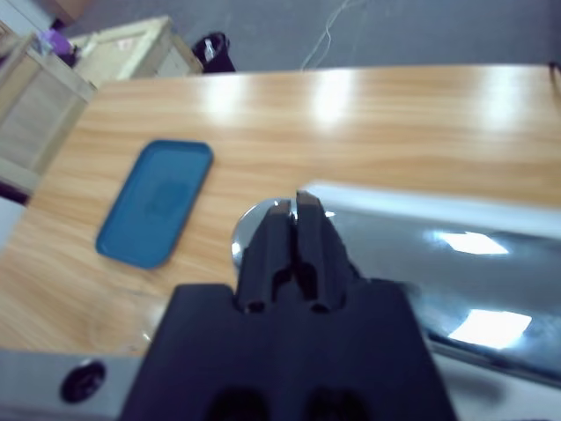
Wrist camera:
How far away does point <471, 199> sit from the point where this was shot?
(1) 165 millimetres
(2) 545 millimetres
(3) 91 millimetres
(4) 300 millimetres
(4)
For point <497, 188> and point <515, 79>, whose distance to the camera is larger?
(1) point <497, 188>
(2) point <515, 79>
(2)
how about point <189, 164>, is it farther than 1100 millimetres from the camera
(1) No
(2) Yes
(1)
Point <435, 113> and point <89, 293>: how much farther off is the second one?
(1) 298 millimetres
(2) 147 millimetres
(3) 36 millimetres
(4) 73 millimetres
(4)
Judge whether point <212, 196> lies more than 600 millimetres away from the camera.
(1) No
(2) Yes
(1)
